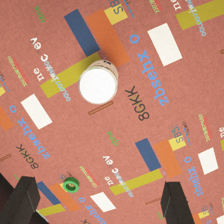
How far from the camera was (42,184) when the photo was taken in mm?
609

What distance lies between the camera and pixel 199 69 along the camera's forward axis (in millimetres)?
450

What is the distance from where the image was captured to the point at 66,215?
663 millimetres

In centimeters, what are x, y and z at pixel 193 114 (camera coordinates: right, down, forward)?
(21.2, 0.6, 49.5)

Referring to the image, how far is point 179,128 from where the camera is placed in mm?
511

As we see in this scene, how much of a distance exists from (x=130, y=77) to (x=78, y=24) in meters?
0.175

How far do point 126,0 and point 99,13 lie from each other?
6.7cm

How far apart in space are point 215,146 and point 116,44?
39.4cm

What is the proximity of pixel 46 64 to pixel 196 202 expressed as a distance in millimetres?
653

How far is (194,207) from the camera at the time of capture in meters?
0.625

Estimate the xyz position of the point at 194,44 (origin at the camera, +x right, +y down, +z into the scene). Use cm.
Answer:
(19.3, -16.3, 42.9)

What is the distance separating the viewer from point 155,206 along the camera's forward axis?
2.051 ft

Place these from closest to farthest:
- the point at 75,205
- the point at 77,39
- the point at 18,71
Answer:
the point at 77,39 → the point at 18,71 → the point at 75,205

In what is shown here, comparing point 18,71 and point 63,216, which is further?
point 63,216

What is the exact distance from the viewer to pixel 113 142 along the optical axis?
21.04 inches

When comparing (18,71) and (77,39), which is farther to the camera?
(18,71)

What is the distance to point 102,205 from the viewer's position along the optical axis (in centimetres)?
63.0

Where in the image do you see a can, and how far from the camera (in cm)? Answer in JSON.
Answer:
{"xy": [98, 82], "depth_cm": 36.3}
